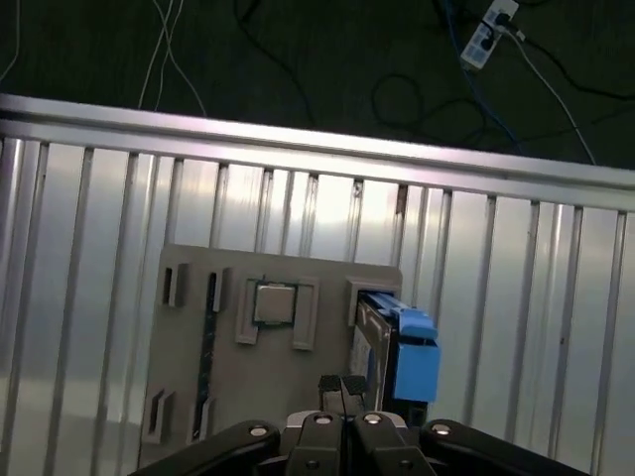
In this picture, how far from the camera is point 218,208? 35.0 cm.
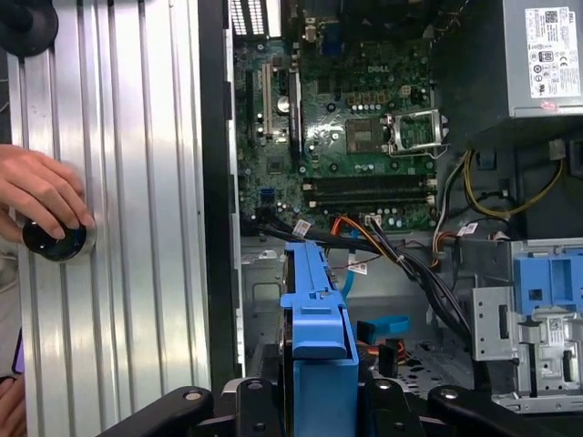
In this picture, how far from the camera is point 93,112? 46.5 cm.
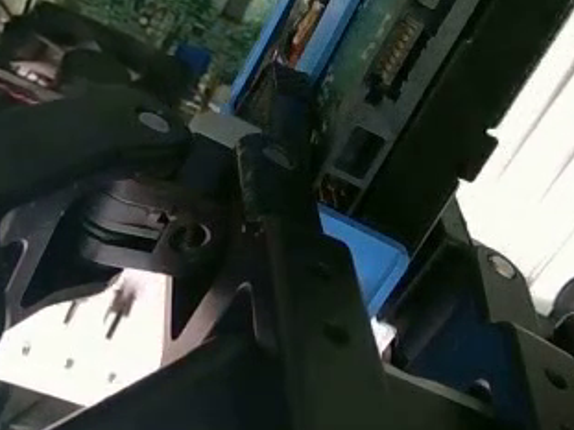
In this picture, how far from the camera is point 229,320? 9.5 cm.
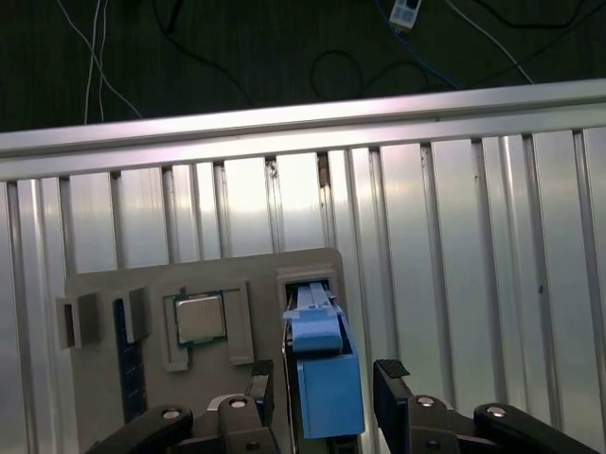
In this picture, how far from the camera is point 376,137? 29.0 cm.
